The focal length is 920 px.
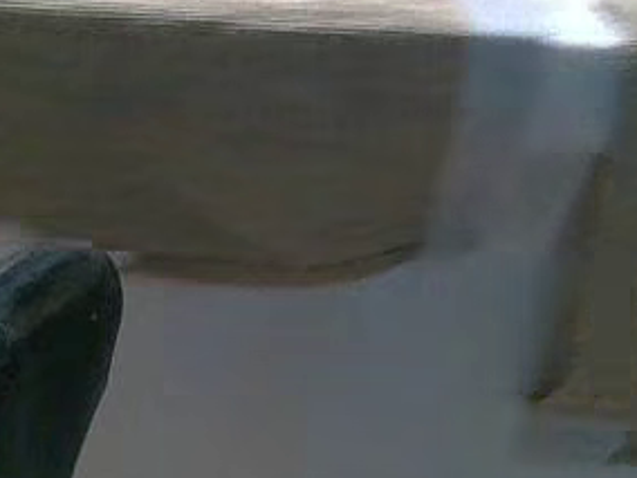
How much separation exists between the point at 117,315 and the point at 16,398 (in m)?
0.031

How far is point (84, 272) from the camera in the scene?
9.5cm

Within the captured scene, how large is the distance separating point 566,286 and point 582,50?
0.289 ft

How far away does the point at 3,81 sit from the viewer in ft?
0.841

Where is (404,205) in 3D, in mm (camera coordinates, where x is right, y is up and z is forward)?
(27, 11, 288)

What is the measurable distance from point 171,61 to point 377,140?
65 mm

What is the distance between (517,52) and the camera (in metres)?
0.257

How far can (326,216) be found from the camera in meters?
0.285

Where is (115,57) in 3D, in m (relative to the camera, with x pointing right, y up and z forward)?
(-0.058, 0.051, 0.253)

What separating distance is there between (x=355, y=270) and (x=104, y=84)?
0.334ft

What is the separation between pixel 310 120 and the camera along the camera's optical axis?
265 millimetres

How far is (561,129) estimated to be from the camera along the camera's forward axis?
27.3cm

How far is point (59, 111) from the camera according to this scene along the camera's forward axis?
0.261 m

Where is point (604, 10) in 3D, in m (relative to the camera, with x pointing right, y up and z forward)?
(0.088, 0.070, 0.275)

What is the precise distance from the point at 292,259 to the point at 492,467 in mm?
155

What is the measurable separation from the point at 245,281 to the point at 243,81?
0.072 meters

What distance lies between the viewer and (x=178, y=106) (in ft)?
0.856

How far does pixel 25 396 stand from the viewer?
7.7 centimetres
